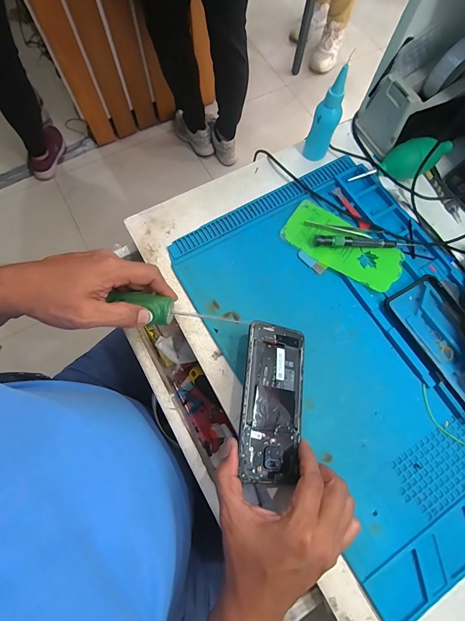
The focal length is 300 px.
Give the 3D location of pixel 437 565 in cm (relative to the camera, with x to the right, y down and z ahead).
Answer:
(20.7, 25.6, 30.6)

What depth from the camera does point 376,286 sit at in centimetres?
38.4

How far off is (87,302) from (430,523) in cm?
41.2

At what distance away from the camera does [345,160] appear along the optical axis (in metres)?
0.455

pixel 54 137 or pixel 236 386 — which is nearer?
pixel 236 386

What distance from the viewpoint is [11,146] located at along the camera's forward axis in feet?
4.815

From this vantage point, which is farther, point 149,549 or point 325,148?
point 325,148

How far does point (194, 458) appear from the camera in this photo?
35.2cm

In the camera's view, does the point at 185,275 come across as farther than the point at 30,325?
No

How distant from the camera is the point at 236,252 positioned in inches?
16.00

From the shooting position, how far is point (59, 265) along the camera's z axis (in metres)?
0.291

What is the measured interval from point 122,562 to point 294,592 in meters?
0.147

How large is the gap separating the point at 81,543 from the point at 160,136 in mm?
1552

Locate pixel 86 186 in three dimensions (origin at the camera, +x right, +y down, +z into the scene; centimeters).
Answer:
(-68.1, -57.6, 141.6)

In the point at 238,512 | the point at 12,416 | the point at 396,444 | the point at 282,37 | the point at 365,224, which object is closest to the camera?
the point at 12,416

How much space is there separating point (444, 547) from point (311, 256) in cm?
34.7

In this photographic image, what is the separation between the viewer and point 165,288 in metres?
0.340

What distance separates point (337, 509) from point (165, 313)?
0.251 metres

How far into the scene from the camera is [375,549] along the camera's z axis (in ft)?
1.015

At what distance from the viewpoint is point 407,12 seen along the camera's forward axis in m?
0.359

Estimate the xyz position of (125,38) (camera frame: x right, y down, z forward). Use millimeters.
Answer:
(-399, -1010, 1127)

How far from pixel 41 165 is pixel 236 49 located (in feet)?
3.061

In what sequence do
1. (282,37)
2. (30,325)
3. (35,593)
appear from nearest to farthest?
(35,593) → (30,325) → (282,37)
